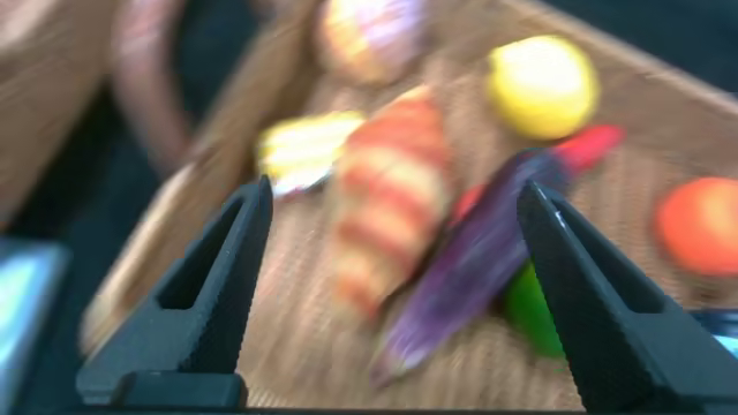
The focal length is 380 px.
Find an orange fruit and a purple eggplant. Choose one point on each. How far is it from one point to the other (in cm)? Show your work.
Orange fruit: pixel (700, 225), depth ~ 26.3 cm
Purple eggplant: pixel (473, 271), depth ~ 20.8 cm
Gap across the image ~ 17.9 cm
Depth gap = 26.3 - 20.8 = 5.5 cm
Straight-line distance = sqrt(gap across the image**2 + depth gap**2) = sqrt(17.9**2 + 5.5**2) = 18.7 cm
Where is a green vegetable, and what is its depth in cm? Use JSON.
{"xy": [532, 311], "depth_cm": 21.8}
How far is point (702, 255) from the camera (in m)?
0.27
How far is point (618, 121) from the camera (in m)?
0.32
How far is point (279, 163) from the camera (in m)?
0.23
